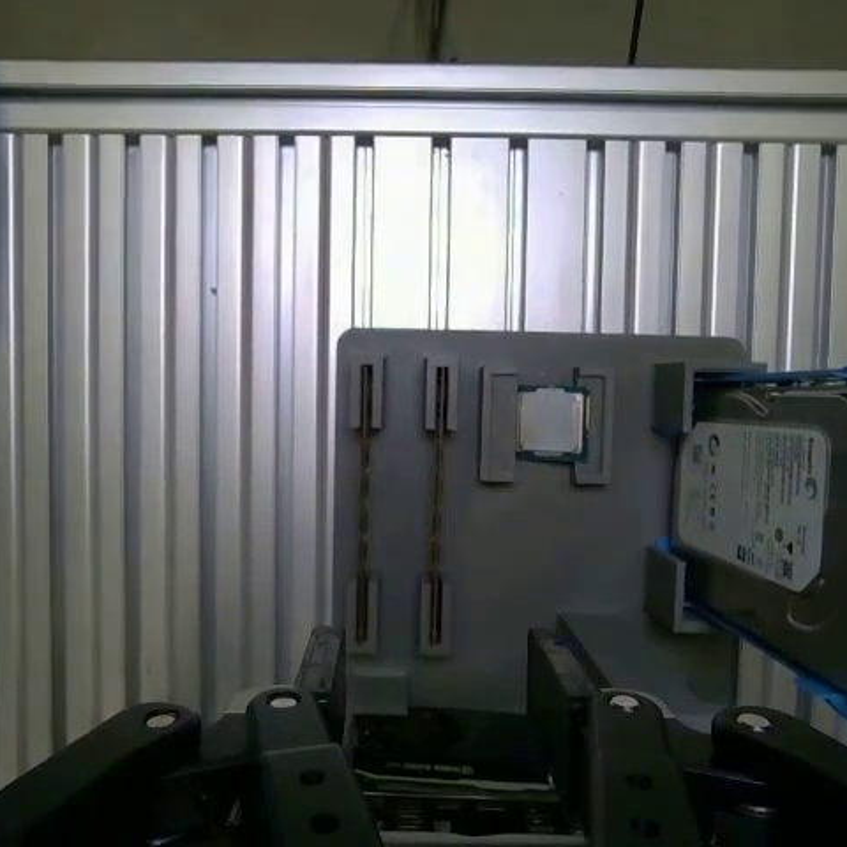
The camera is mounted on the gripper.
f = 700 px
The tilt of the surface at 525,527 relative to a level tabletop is 1 deg.
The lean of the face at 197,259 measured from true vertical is 90 deg.
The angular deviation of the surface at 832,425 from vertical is 3 deg.
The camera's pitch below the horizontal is 87 deg.
